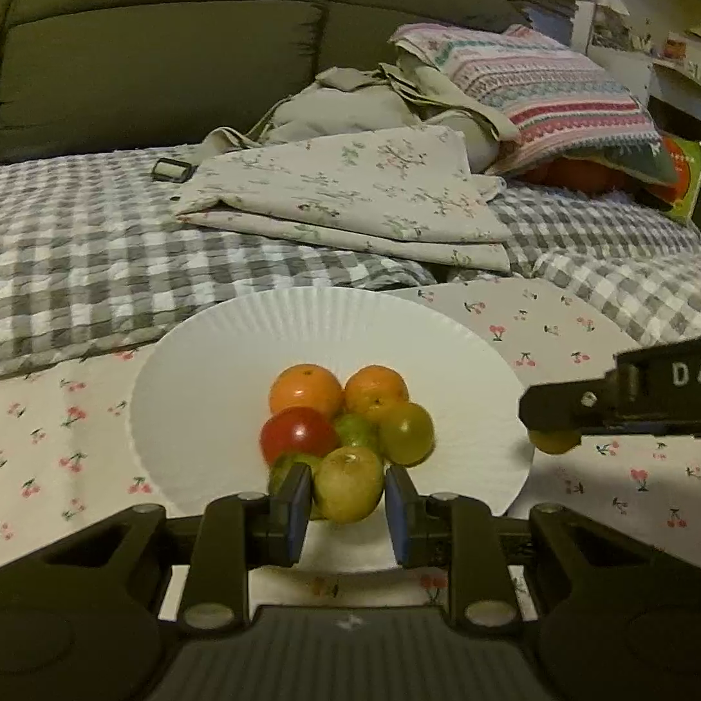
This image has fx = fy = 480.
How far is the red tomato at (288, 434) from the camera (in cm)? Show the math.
Real span: about 3.6 cm
Edge pixels: (260, 439), (333, 427)
Span in pixels = sqrt((333 - 260)^2 + (439 - 427)^2) = 74 px
Distance from the camera = focal length * real span / span in pixels = 480 * 3.6 / 74 = 23.4 cm
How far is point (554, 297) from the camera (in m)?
0.390
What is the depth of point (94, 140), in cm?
64.8
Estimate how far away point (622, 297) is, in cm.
36.6
